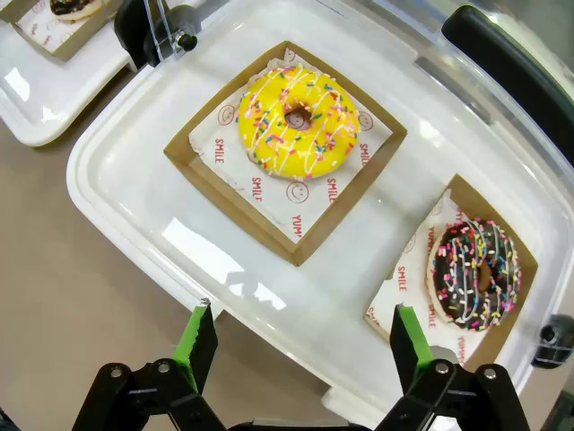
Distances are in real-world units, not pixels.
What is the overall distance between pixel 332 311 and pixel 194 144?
167mm

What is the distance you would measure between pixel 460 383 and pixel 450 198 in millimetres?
209

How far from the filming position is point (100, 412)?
68 millimetres

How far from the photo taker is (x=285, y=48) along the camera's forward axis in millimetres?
251

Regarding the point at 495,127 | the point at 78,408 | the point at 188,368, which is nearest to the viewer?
the point at 188,368

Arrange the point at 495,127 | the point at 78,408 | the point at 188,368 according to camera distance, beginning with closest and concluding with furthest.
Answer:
the point at 188,368, the point at 78,408, the point at 495,127

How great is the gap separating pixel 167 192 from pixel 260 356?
0.481 feet

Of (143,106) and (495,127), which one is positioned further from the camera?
(495,127)

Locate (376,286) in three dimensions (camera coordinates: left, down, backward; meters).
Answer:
(-0.070, 0.051, -0.250)

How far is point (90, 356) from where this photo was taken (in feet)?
0.726

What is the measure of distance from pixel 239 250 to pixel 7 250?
231 millimetres

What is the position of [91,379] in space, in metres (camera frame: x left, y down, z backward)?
(0.168, 0.133, -0.218)

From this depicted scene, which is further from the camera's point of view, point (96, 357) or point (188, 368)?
point (96, 357)

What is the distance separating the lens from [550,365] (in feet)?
0.686

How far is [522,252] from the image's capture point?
241mm

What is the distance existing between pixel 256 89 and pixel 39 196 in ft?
0.718

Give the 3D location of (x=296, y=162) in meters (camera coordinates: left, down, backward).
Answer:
(-0.006, -0.043, -0.231)

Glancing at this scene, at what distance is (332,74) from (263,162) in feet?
0.315

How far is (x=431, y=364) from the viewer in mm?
91

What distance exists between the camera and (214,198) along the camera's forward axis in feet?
0.774

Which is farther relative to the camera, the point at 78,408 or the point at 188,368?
the point at 78,408

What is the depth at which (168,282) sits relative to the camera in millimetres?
215

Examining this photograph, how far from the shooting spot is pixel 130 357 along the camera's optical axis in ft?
0.742
